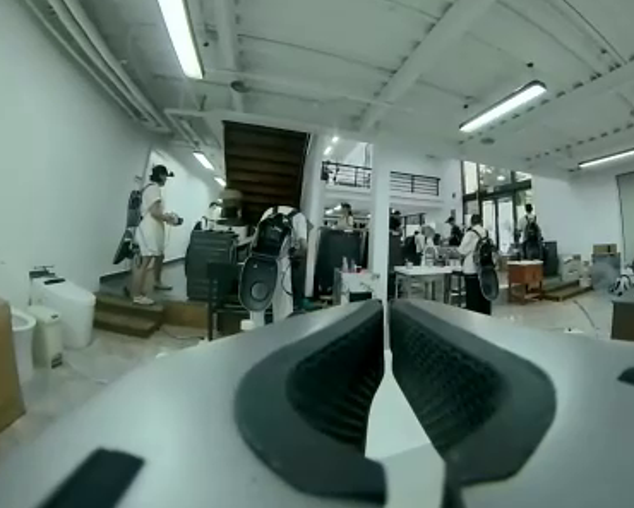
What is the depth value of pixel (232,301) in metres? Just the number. 3.02
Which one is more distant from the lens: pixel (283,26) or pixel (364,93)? pixel (364,93)
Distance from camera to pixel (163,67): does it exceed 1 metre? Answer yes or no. Yes
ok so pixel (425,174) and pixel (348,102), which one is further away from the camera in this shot pixel (425,174)
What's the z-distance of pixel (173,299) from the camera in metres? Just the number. 3.13
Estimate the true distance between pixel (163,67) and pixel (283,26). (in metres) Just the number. 1.61
